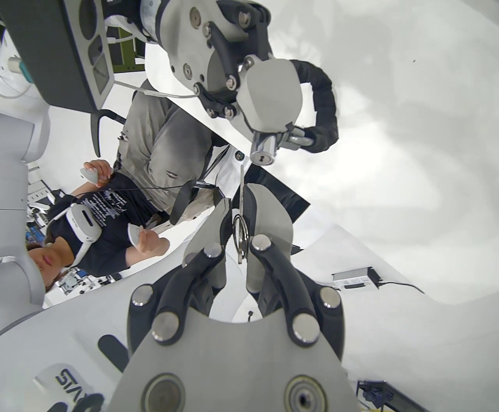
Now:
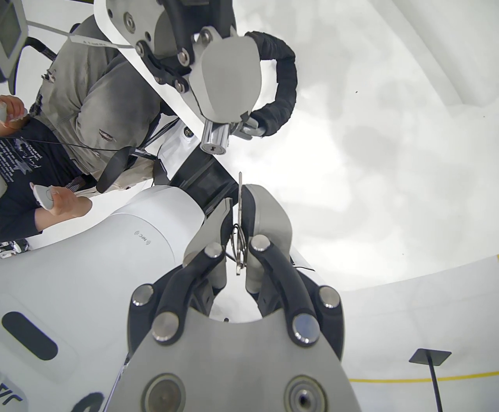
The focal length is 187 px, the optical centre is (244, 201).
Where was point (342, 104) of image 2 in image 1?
[398, 79]
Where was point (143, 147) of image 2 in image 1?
[202, 178]
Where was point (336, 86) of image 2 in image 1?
[385, 61]
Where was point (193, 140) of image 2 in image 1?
[245, 161]
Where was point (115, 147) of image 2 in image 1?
[180, 183]
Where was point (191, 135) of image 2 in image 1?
[243, 157]
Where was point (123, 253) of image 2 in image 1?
hidden
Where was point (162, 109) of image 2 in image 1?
[214, 142]
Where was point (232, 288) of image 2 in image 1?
hidden
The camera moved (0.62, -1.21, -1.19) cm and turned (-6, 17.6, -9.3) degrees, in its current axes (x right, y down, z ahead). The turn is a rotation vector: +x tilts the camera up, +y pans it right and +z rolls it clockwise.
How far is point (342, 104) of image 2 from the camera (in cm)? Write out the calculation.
Same point in image 1: (398, 79)
Lens distortion: too large to triangulate
Depth ≈ 31.6 cm
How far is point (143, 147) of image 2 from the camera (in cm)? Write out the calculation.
Same point in image 1: (202, 178)
Lens distortion: small
With the camera's turn undone = (202, 178) rotated by (6, -17.6, 9.3) degrees = (140, 141)
Disparity in y = 141 - 147 = -6 px, too small to triangulate
Depth ≈ 80.9 cm
